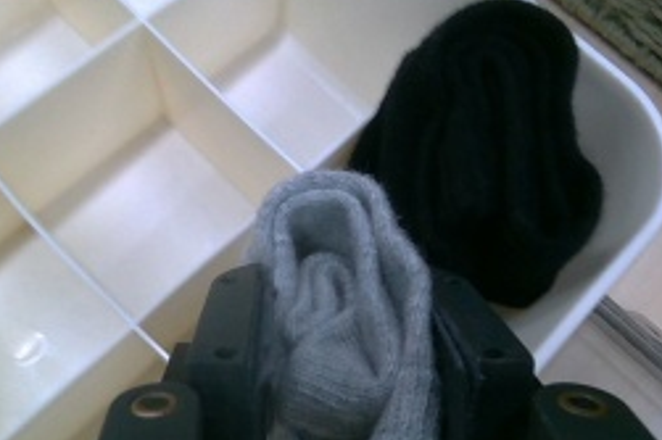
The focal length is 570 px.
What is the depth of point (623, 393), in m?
0.186
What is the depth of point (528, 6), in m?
0.126
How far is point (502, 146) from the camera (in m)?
0.125
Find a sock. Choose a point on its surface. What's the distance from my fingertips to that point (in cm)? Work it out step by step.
Where the fingertips would meet: pixel (335, 309), depth ≈ 11.2 cm
Sock: pixel (465, 146), depth ≈ 12.4 cm
Ahead = object depth − fingertip depth = 12.4 − 11.2 = 1.2 cm
Right of the fingertips ≈ 3.0 cm
Down from the fingertips ≈ -3.5 cm
Total distance = √(ahead² + right² + down²) = √(1.2² + 3.0² + (-3.5)²) = 4.8 cm
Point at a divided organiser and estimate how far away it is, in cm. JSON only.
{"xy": [19, 127], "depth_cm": 15.1}
